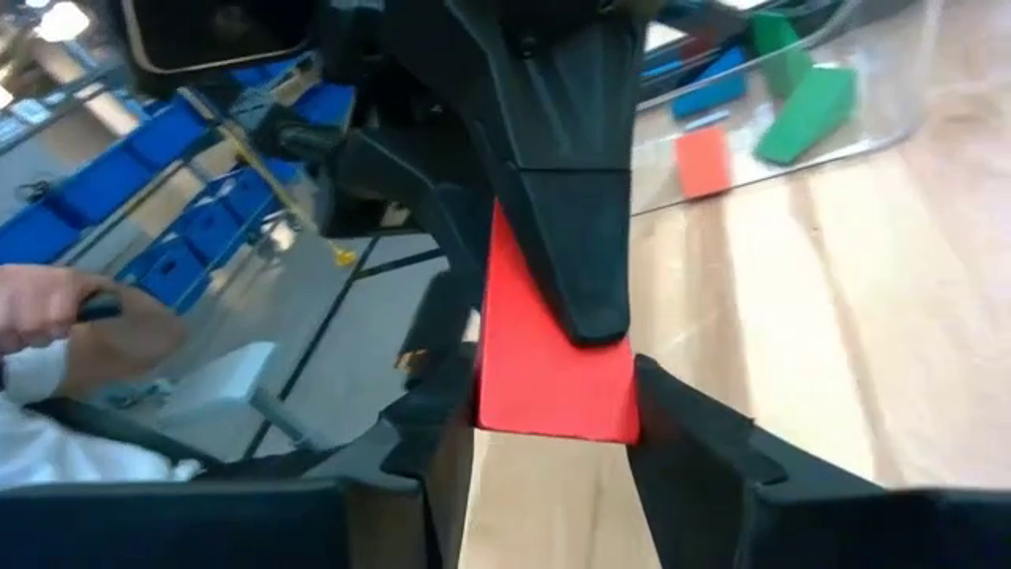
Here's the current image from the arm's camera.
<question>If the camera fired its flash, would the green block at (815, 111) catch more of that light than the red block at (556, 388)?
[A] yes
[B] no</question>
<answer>B</answer>
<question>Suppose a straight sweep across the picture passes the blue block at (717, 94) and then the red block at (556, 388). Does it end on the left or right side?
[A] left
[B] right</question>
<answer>A</answer>
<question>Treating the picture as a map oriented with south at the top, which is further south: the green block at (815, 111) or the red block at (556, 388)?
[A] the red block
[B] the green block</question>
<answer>B</answer>
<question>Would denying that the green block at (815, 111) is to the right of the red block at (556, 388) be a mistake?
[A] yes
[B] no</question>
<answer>A</answer>
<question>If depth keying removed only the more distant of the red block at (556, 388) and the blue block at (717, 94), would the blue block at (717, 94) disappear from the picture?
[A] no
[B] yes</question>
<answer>B</answer>
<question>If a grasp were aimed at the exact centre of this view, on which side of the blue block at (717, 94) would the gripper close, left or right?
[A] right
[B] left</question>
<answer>B</answer>
